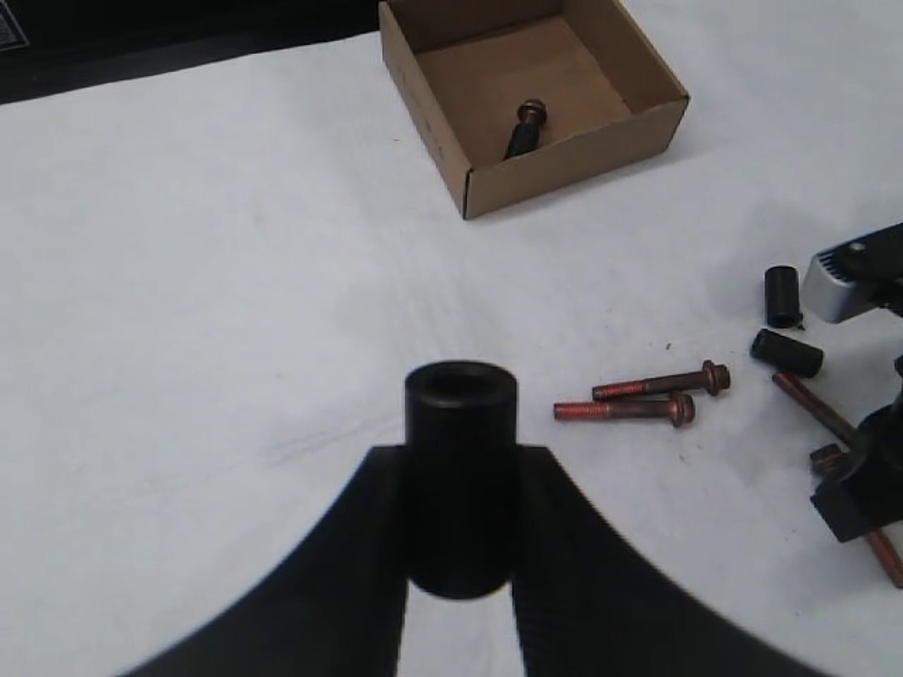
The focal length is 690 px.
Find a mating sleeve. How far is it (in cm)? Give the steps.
Pixel: (460, 491)
Endpoints: (460, 361), (460, 600)
Apparent size = 600 - 361 = 239 px
True size ≈ 3.7 cm
Distance from the camera = focal length * true size / apparent size = 690 * 3.7 / 239 = 10.7 cm
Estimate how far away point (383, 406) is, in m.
0.371
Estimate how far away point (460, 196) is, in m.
0.413
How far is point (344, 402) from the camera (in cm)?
37.2
